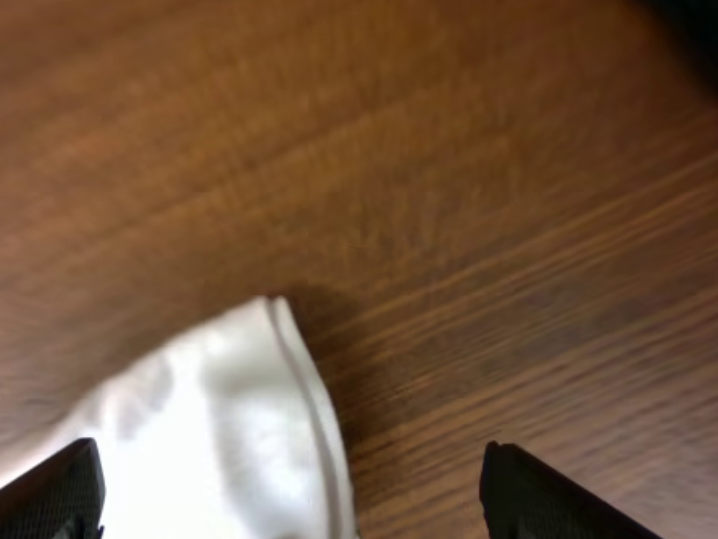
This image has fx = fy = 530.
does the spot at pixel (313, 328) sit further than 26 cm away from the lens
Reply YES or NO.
NO.
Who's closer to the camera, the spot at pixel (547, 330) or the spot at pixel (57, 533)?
The spot at pixel (57, 533).
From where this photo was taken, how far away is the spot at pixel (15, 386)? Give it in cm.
12.6 cm.
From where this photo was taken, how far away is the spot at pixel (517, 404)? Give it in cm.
13.3 cm.
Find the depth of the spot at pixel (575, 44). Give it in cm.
14.3 cm.
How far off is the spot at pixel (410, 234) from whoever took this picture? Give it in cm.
13.6 cm.
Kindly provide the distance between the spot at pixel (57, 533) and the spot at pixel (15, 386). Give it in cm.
7.0 cm.
